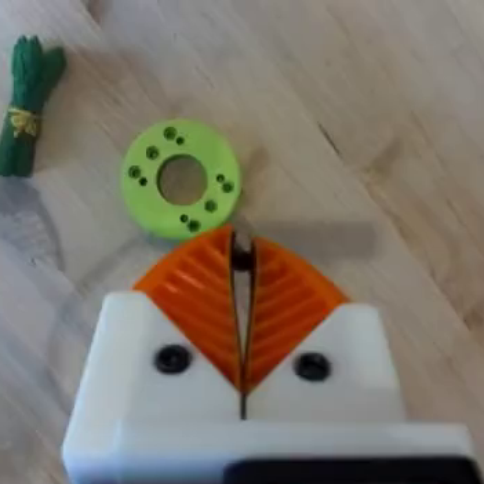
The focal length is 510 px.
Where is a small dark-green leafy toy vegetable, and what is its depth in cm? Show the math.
Location: (26, 105)
Opposite edges: (17, 177), (42, 44)
Apparent size = √((42 − 17)² + (177 − 44)²) = 135 px
True size ≈ 9.6 cm
Depth = focal length × true size ÷ apparent size = 510 × 9.6 ÷ 135 = 36.3 cm
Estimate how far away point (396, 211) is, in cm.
40.6
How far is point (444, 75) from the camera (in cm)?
40.3
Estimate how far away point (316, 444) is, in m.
0.111
